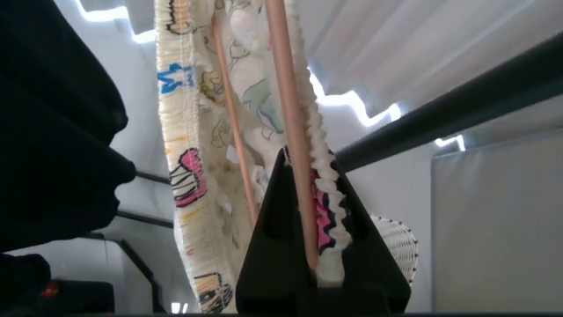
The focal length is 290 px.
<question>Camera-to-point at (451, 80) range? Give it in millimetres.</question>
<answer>1020</answer>
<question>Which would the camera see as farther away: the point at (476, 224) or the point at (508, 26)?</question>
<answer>point at (476, 224)</answer>
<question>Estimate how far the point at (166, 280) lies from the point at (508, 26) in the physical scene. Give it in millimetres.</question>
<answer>1325</answer>
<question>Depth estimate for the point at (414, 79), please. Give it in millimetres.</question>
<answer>1087</answer>
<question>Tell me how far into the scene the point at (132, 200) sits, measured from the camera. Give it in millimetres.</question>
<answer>1023</answer>
